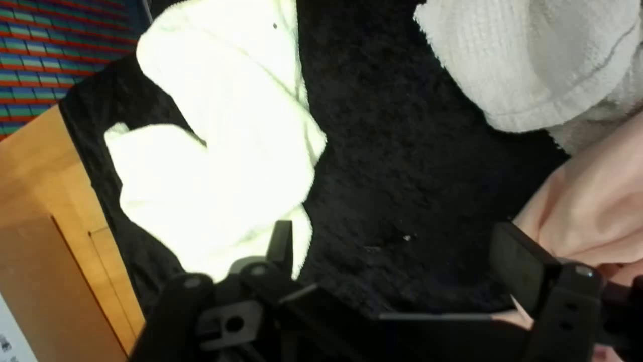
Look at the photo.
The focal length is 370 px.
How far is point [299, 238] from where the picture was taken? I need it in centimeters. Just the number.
31.5
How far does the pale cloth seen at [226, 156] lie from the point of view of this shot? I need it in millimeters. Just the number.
269
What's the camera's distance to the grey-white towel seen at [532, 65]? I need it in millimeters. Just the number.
193
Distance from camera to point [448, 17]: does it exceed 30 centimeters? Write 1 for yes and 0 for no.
0
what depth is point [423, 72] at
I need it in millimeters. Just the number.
264
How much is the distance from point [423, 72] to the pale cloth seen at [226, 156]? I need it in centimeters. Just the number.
15.4
